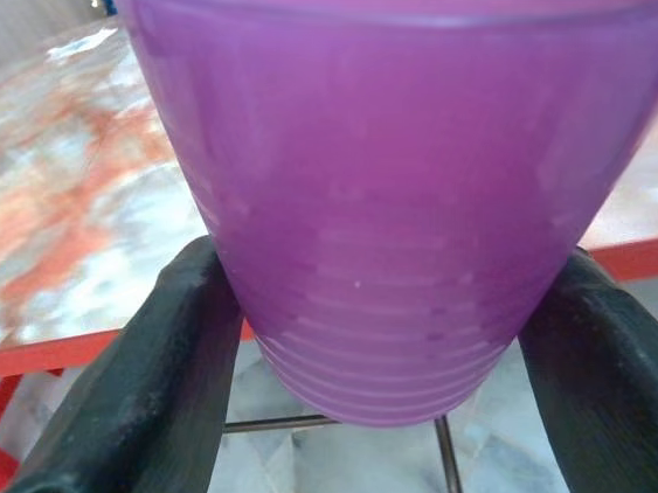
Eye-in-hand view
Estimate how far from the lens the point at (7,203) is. 0.299 m
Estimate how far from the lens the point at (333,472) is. 0.859 m
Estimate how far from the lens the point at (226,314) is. 0.078 m
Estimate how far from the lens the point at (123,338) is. 0.065 m
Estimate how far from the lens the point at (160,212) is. 0.238 m
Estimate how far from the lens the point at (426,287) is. 0.060 m
